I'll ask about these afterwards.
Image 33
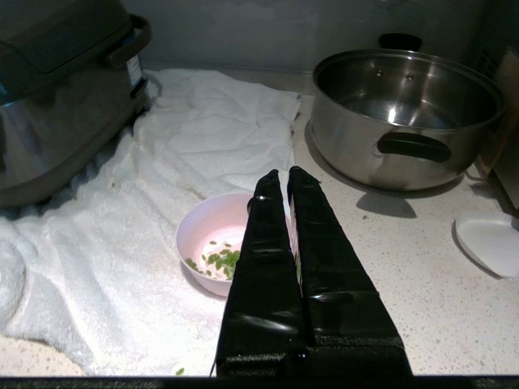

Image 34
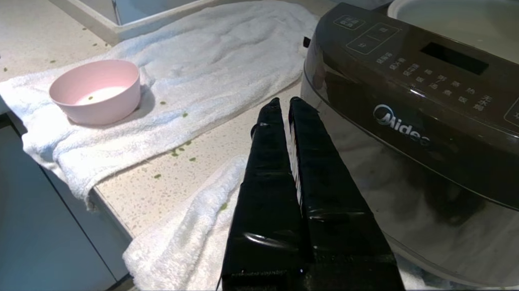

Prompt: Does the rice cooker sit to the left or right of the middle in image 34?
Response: right

